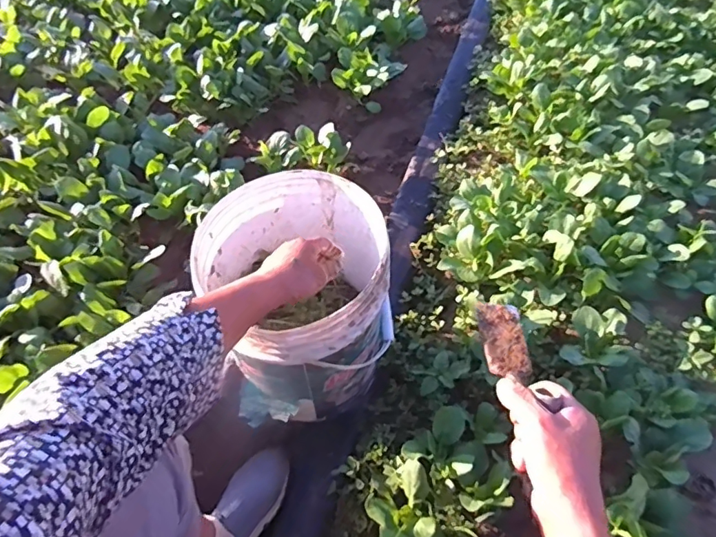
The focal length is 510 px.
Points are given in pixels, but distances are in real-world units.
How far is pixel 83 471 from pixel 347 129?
1.23 m

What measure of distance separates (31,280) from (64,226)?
0.487 feet

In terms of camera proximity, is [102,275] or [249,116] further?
[249,116]

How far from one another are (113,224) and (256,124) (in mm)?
530

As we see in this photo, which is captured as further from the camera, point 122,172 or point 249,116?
point 249,116

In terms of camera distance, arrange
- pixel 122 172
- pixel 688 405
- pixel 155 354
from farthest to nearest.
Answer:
pixel 122 172 → pixel 688 405 → pixel 155 354

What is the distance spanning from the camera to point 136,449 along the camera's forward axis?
376 millimetres

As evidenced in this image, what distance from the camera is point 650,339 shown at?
987 mm

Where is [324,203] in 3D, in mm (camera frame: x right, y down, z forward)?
(-59, -117, 892)

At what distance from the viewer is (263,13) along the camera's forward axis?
166.8 cm

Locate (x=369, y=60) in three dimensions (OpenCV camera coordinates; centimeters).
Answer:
(3.5, -62.5, 148.4)

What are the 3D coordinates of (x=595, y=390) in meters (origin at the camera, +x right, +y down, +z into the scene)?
(0.387, 0.197, 0.841)

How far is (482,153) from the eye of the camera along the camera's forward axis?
1365 mm

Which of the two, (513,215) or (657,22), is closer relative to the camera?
(513,215)

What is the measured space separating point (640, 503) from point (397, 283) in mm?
575

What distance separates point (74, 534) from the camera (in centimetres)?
30.2

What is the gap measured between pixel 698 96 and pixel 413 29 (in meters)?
0.89

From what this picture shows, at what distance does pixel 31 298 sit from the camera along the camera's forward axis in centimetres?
94.9

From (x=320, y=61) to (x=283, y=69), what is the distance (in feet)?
0.40

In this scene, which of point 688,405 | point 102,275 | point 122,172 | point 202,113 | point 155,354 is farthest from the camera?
point 202,113

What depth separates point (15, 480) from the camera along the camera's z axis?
28.2 centimetres

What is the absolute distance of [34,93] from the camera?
1353 mm

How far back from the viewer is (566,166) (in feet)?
4.00
